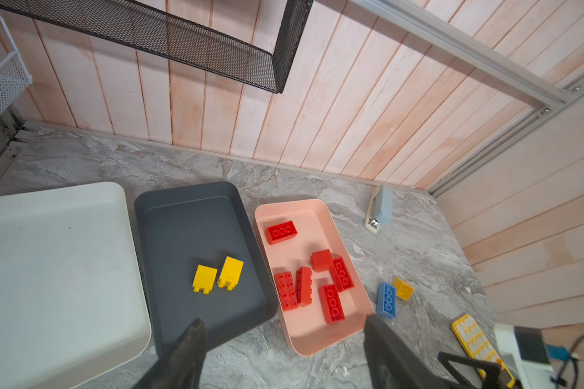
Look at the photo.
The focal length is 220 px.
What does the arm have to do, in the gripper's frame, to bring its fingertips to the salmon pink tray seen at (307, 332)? right 1.8 in / down 11.6 in / forward 8.0 in
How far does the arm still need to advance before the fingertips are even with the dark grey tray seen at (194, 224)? 12.4 in
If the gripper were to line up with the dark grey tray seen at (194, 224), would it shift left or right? left
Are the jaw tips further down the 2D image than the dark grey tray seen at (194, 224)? yes
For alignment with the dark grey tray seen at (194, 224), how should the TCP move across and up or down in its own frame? left 6.9 in / down 5.7 in
